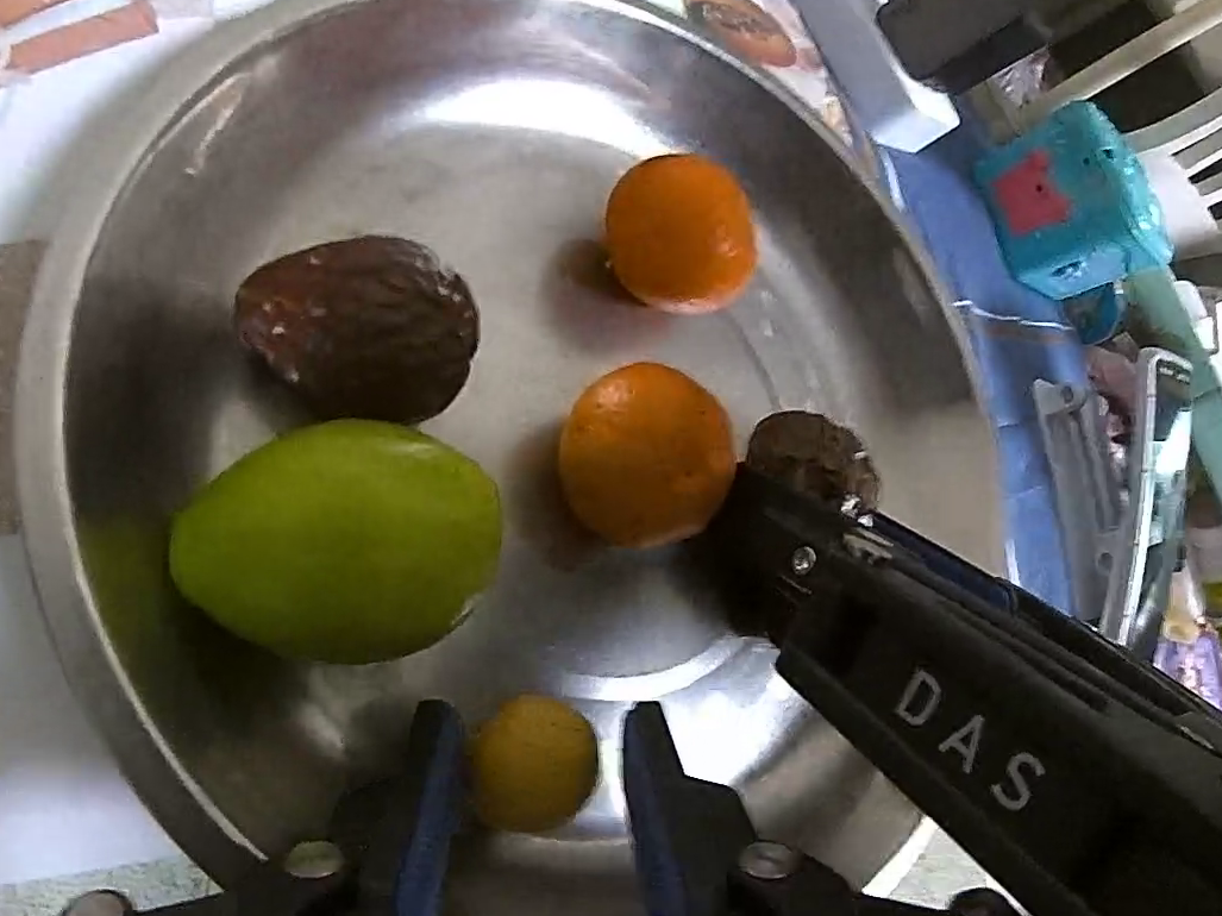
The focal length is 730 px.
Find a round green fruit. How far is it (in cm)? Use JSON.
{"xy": [350, 543], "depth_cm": 9.9}
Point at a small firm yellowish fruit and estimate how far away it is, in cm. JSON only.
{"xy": [534, 752], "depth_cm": 11.3}
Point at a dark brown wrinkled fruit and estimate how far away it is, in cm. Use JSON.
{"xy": [363, 327], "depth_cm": 11.4}
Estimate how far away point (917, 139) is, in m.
0.253
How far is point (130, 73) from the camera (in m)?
0.123
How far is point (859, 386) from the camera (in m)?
0.196
